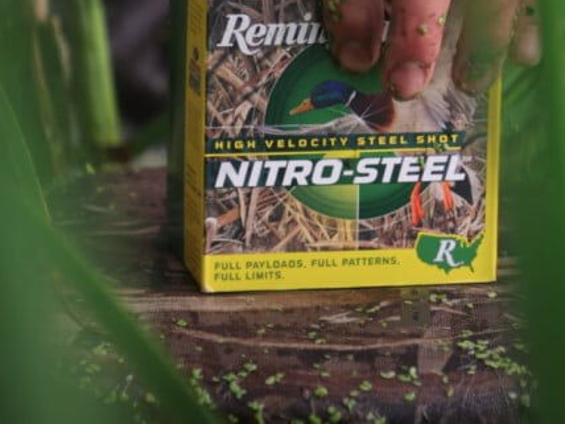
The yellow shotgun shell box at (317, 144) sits 83.9 cm from the camera.
